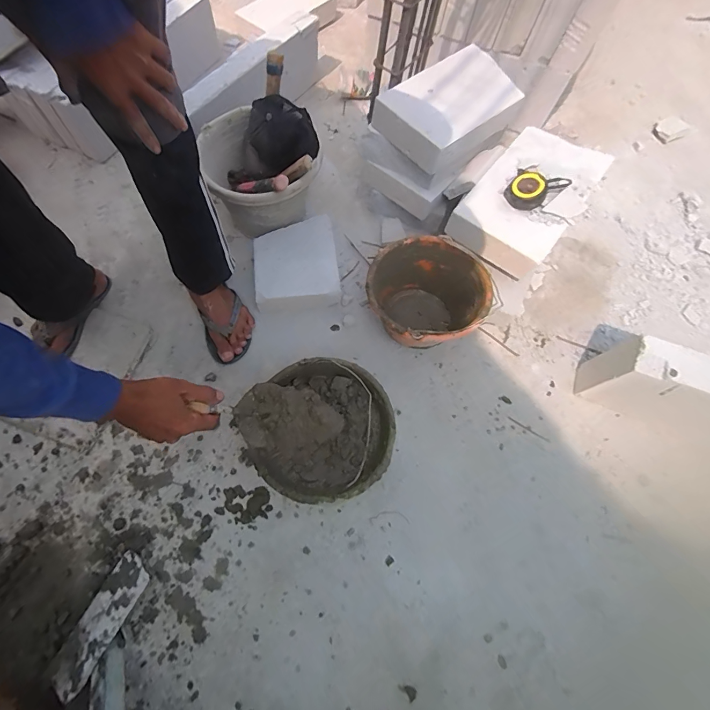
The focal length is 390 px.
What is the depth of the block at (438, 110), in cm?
89.8
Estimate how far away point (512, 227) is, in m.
0.832
